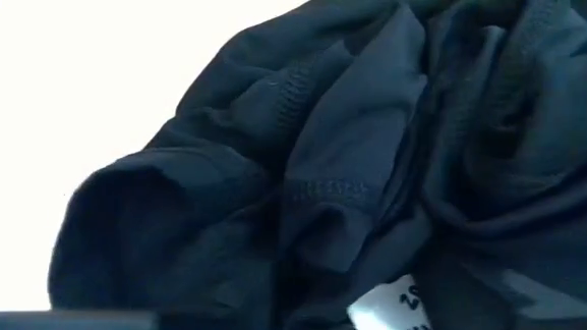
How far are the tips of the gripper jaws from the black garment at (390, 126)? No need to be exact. 4 cm.
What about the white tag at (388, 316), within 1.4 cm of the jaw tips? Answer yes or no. No.
